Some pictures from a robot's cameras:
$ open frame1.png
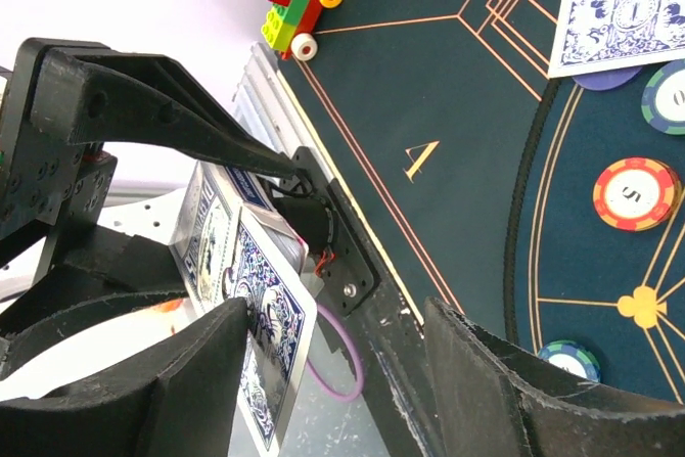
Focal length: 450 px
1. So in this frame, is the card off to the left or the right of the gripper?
right
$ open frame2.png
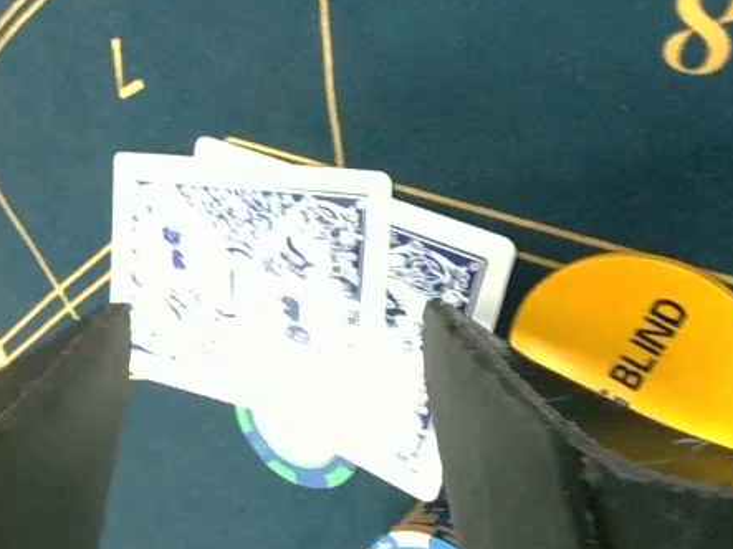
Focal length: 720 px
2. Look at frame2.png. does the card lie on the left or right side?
left
